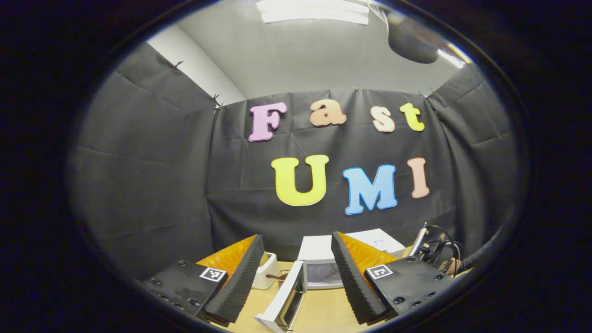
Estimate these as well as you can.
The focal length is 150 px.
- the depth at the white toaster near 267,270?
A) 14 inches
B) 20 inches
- B
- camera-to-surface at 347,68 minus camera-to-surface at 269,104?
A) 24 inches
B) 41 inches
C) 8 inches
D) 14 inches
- A
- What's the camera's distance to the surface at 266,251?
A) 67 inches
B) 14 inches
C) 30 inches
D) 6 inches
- C
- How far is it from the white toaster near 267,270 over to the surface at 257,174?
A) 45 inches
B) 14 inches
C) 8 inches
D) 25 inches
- D
